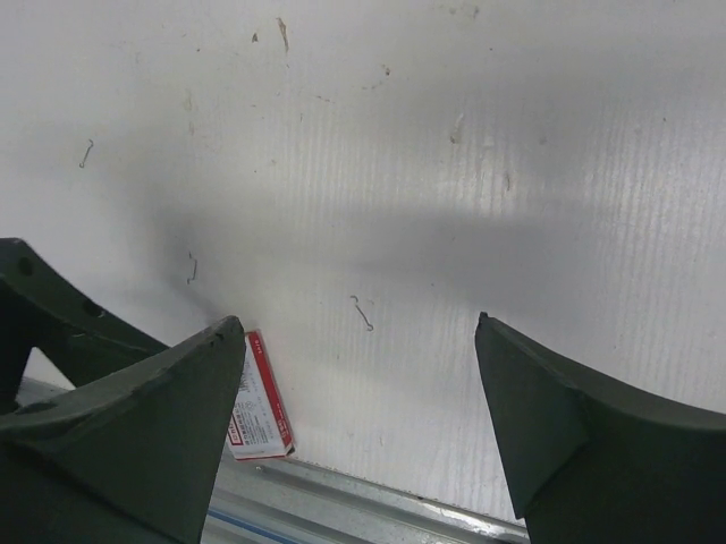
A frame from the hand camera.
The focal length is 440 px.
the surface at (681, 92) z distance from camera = 16.0 cm
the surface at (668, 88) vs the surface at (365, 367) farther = the surface at (365, 367)
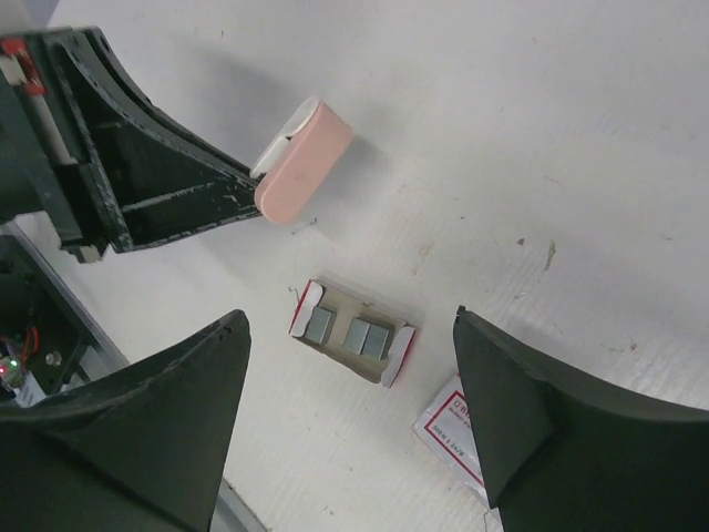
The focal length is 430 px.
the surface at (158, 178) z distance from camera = 21.2 cm
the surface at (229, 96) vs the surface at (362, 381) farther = the surface at (229, 96)
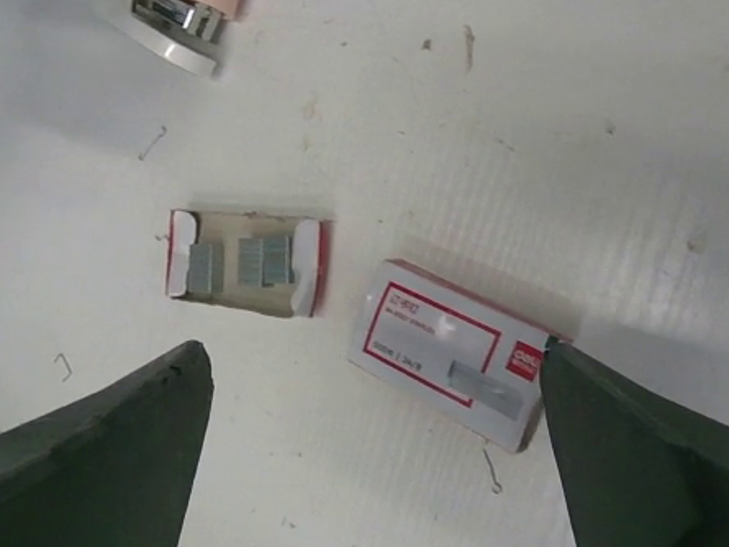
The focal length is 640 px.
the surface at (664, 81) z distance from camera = 18.7 cm
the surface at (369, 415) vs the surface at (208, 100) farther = the surface at (208, 100)
